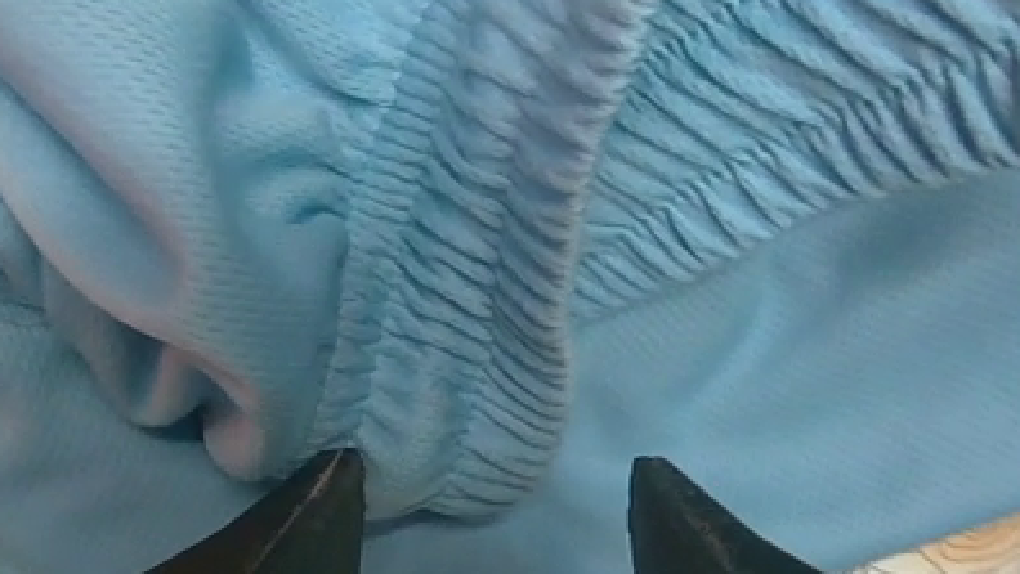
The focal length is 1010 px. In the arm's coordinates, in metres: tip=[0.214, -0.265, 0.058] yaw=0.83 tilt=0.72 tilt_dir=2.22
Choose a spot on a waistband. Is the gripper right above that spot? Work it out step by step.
Waistband: pixel (475, 222)
Going straight down, the gripper lands at: (481, 456)
Error right in the image ≈ -0.002 m
Error up in the image ≈ 0.038 m
Image right, in the arm's axes = (cos(yaw), sin(yaw)) = (cos(0.83), sin(0.83)) = (0.675, 0.738)
Image up, in the arm's axes = (-sin(yaw), cos(yaw)) = (-0.738, 0.675)
Move = error right · image right + error up · image up = -0.002 · (0.675, 0.738) + 0.038 · (-0.738, 0.675) = (-0.029, 0.024) m
Target = tip + move = (0.214, -0.265) + (-0.029, 0.024) = (0.185, -0.241) m
Length of the move = √((-0.029)² + 0.024²) = 0.038 m
Lined up (within 0.02 m)? 0.038 ≥ 0.02, so no
